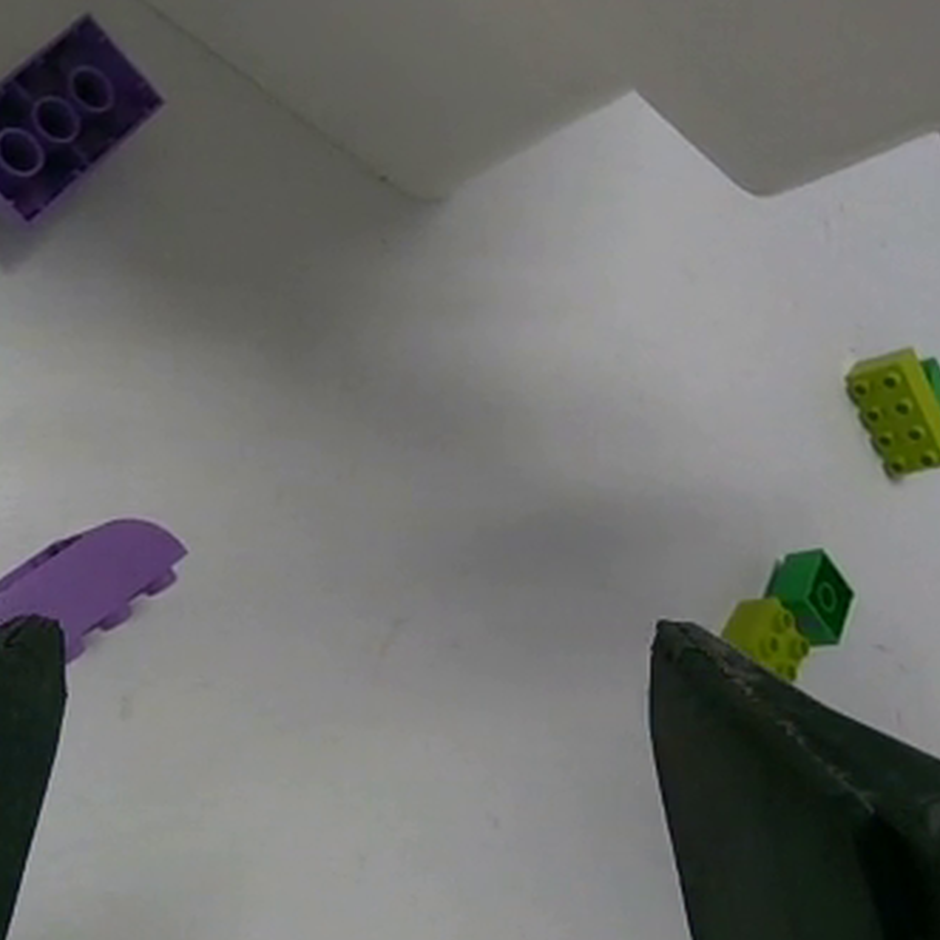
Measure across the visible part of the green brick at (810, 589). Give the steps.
Physical size: about 4.0 cm
Edge pixels: (785, 561), (845, 626)
Size in the image = sqrt((845 - 785)^2 + (626 - 561)^2) = 88 px
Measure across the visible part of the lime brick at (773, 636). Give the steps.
Physical size: about 3.6 cm
Edge pixels: (734, 608), (803, 658)
Size in the image = sqrt((803 - 734)^2 + (658 - 608)^2) = 85 px
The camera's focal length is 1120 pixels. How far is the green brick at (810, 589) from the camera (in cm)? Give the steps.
Distance = focal length * physical size / size in the image = 1120 * 4.0 / 88 = 50.9 cm
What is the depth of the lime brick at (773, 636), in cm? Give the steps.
Distance = focal length * physical size / size in the image = 1120 * 3.6 / 85 = 47.4 cm
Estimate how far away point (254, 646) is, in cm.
33.6
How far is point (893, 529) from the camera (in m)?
0.598
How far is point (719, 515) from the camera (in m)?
0.499
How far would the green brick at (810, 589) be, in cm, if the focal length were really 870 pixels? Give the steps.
Distance = focal length * physical size / size in the image = 870 * 4.0 / 88 = 39.5 cm
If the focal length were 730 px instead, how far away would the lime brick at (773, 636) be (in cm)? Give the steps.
Distance = focal length * physical size / size in the image = 730 * 3.6 / 85 = 30.9 cm
